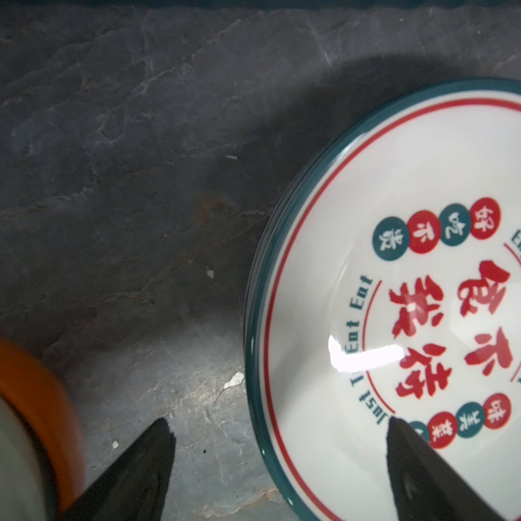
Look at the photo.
Query: To line the hand up with the plate at column 453, row 290, how far left or right, and how far up or down?
Result: Shift it 8.7 cm right and 1.3 cm up.
Query: Is the plate at column 453, row 290 beyond where the jaws end up after a 4 cm advance along their pointing direction? True or false?
Result: true
